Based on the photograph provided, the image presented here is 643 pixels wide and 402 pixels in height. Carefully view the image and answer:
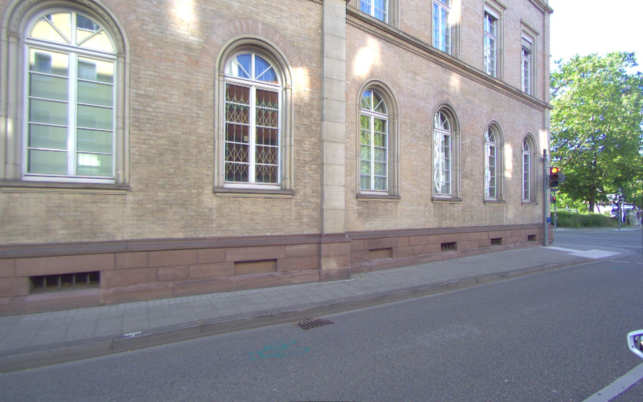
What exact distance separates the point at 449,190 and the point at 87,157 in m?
9.53

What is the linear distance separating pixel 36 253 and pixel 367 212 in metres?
6.21

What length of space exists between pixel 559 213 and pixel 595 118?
9.05 metres

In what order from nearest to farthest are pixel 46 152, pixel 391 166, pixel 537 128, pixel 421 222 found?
pixel 46 152
pixel 391 166
pixel 421 222
pixel 537 128

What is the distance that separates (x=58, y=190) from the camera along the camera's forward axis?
490 centimetres

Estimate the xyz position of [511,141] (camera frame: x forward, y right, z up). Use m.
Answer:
(12.91, 7.35, 2.34)

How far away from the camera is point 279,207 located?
6.56 m

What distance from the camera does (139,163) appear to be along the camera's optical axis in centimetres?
538

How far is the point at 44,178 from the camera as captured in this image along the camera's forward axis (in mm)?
4983

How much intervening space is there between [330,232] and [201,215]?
2.60 metres

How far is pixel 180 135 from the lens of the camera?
567 cm

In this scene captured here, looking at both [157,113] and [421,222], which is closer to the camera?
[157,113]

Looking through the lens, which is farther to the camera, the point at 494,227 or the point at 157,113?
the point at 494,227

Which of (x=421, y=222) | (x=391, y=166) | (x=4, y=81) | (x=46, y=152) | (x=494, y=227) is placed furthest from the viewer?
(x=494, y=227)

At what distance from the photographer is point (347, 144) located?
7.74 metres

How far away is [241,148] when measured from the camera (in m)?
6.64

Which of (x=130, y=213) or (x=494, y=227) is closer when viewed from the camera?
(x=130, y=213)

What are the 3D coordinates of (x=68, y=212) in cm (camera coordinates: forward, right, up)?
(495, -383, -14)

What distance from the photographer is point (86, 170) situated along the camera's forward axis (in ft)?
18.4

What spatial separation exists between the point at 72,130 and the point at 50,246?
5.75 ft

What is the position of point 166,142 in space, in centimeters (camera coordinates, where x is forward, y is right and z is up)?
(560, -267, 100)

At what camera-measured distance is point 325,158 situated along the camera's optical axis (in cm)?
690

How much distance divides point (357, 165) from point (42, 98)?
6226mm
